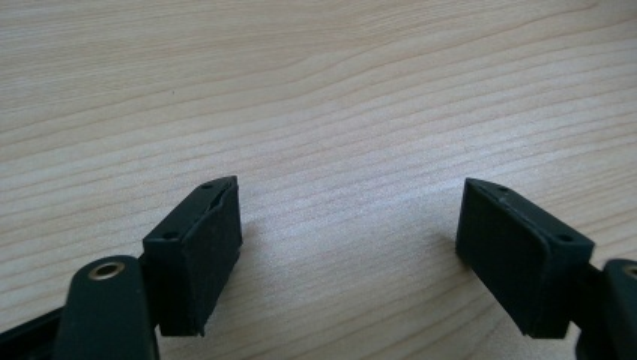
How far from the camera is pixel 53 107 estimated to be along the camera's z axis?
0.13 metres

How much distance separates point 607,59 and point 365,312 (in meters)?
0.16

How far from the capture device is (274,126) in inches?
5.02

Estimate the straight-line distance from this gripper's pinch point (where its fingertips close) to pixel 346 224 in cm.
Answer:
1.0

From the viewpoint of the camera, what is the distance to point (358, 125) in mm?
128

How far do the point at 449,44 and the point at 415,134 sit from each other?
0.194 feet

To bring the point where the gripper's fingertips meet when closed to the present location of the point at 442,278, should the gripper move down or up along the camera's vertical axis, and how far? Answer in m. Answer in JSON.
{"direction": "down", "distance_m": 0.024}

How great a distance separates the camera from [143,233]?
0.346 ft

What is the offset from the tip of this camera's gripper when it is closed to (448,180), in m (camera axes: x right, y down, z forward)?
(0.036, -0.006, 0.004)

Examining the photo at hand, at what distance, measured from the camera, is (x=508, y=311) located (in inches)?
2.73

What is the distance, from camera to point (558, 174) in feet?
0.39

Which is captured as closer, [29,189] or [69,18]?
[29,189]

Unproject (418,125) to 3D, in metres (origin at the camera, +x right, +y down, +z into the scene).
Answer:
(0.040, -0.021, 0.129)

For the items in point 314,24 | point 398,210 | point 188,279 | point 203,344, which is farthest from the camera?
point 314,24

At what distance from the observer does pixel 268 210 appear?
0.361ft

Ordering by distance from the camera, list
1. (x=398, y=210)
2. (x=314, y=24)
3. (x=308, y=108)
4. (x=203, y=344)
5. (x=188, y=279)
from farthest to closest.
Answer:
(x=314, y=24) → (x=308, y=108) → (x=398, y=210) → (x=203, y=344) → (x=188, y=279)

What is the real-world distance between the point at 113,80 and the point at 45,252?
0.08 m

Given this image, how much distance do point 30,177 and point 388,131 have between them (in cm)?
13.2

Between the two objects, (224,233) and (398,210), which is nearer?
(224,233)

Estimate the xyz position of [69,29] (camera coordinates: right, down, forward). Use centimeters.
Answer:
(-11.9, -7.3, 15.6)

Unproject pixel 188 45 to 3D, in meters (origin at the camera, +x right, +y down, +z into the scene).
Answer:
(-0.060, -0.062, 0.151)

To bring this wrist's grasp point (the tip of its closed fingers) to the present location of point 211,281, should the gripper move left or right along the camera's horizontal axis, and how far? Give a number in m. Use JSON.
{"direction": "left", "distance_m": 0.033}

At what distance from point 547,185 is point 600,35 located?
101 mm

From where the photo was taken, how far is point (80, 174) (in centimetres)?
11.6

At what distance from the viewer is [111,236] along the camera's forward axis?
105mm

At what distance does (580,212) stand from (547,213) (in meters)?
0.06

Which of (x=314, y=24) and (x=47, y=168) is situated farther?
(x=314, y=24)
